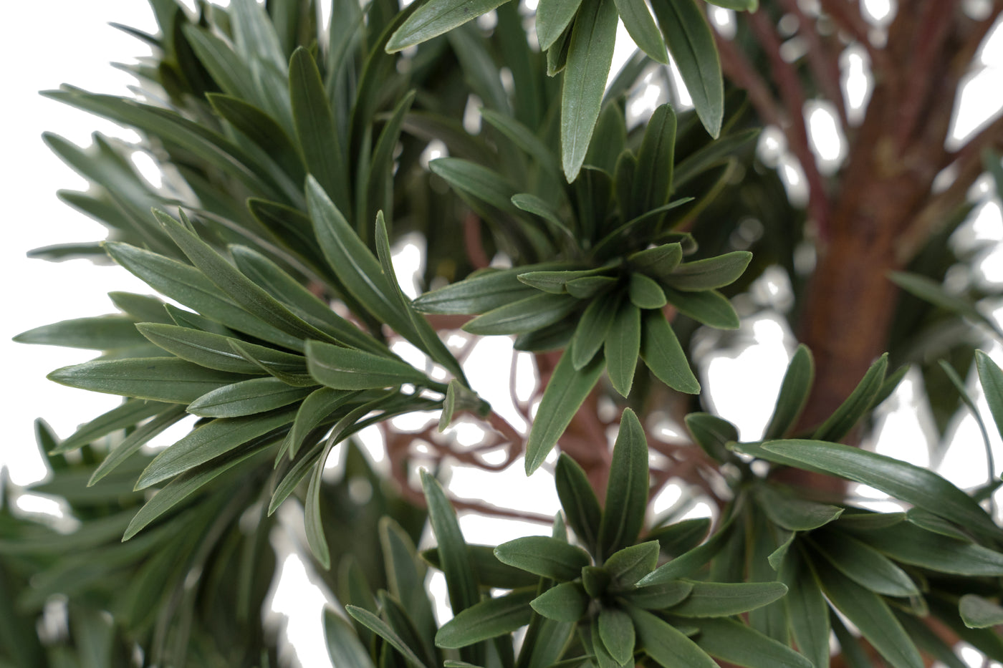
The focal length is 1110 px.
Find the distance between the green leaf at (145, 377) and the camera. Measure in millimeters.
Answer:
394 mm
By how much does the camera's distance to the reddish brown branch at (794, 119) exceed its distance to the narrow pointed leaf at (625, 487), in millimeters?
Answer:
136 mm
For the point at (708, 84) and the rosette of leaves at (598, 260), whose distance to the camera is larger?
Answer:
the rosette of leaves at (598, 260)
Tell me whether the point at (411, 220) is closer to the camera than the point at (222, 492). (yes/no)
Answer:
no
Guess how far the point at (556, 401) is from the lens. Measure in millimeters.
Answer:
402 mm
